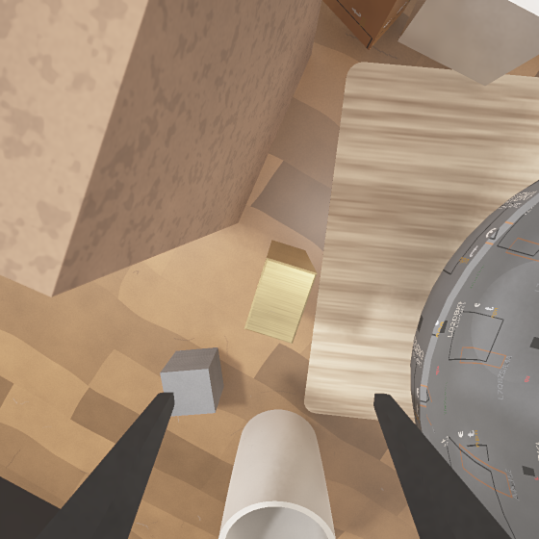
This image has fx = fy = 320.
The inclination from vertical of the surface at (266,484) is 0°.
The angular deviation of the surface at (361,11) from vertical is 0°.
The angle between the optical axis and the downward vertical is 12°.
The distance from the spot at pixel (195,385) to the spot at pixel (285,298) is 3.7 inches.
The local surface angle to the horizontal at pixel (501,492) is 58°.
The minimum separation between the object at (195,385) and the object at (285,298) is 1.9 inches.
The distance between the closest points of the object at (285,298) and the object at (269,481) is 3.1 inches.
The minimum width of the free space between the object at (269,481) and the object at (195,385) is 1.2 inches.
